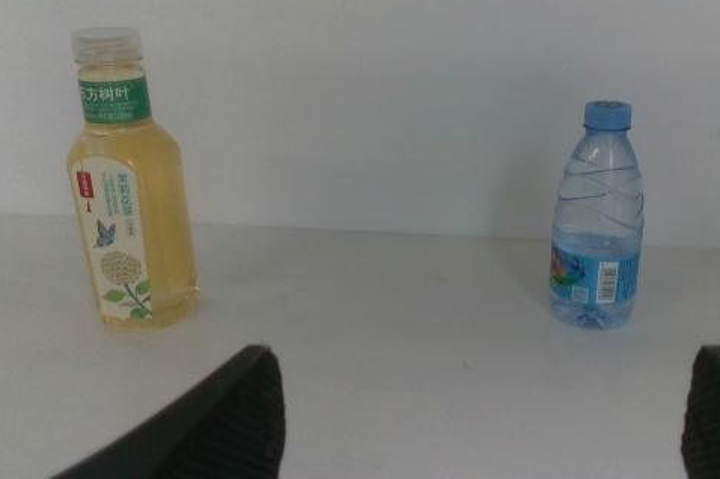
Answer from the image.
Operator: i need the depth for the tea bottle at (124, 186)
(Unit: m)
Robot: Depth: 0.445 m.
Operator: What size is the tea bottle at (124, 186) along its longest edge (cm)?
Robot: Approximately 20.6 cm.
